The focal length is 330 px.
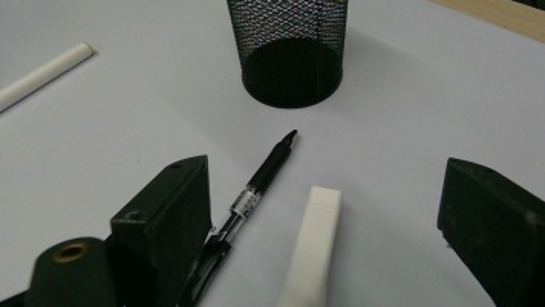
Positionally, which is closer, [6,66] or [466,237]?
[466,237]

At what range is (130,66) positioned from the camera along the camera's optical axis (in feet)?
0.985

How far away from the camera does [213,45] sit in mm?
309

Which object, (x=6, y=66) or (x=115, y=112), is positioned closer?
(x=115, y=112)

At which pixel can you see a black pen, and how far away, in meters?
[236,213], 0.196 meters

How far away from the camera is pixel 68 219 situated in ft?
0.705

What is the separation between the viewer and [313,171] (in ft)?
0.719

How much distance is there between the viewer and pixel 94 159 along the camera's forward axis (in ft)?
0.791

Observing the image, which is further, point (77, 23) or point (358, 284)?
point (77, 23)

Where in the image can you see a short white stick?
(310, 260)

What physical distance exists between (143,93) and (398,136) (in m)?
0.204

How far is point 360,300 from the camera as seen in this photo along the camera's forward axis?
171mm

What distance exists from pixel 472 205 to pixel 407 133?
0.160 meters

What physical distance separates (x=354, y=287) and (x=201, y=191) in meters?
0.121

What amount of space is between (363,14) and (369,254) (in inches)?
9.41

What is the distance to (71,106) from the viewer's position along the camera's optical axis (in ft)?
0.905

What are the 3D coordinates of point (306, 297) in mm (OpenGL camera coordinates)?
(16, -66, -153)

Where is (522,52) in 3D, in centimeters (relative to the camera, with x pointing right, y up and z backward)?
(21.5, 8.7, -27.0)

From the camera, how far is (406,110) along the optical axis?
0.243 metres

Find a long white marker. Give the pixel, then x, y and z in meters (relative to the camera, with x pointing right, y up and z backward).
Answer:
(20, 86), at (-0.205, 0.055, -0.281)

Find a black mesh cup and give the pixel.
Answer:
(290,32)
